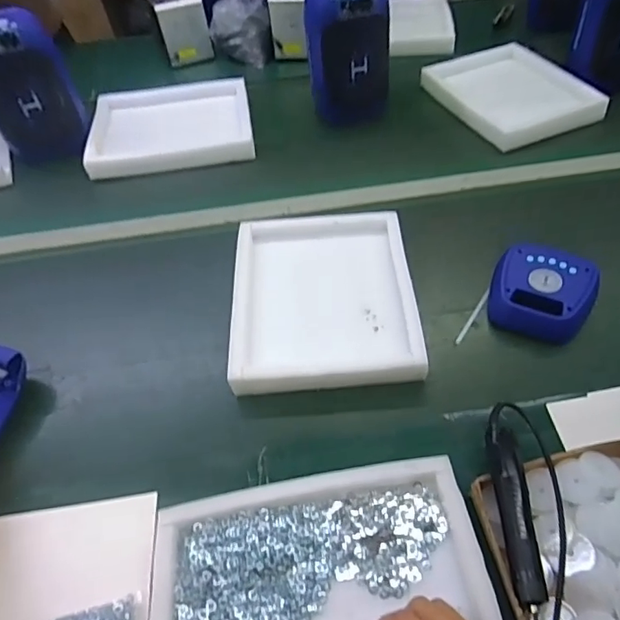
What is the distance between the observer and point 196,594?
0.533m

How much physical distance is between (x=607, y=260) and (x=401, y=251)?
45.3 cm

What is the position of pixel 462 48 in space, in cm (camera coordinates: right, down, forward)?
(37.7, -62.7, 128.4)

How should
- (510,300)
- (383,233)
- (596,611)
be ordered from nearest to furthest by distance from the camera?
(596,611), (510,300), (383,233)

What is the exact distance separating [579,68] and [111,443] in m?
1.202

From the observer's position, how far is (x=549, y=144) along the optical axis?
42.19 inches

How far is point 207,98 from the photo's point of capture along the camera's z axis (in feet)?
4.077

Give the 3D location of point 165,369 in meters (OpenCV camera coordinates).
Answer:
(-0.212, 0.095, 0.782)

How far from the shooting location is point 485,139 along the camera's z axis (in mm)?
1071

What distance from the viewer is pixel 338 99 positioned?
1.142m

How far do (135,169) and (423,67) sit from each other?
697 mm

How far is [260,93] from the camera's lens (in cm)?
138.9

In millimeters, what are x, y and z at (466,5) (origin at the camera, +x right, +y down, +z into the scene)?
(424, -799, 1414)

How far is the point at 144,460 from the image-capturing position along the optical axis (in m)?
0.673

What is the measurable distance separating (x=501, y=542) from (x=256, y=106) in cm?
119.7

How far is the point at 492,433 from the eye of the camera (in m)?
0.585

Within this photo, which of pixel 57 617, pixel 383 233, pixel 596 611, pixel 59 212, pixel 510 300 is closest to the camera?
pixel 596 611

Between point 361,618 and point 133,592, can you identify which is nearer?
point 361,618

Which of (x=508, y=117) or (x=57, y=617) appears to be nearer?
(x=57, y=617)

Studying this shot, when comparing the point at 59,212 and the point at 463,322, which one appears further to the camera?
the point at 59,212

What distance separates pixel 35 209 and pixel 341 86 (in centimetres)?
67.3

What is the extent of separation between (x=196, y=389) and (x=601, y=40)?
1084mm

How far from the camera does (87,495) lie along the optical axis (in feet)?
2.116
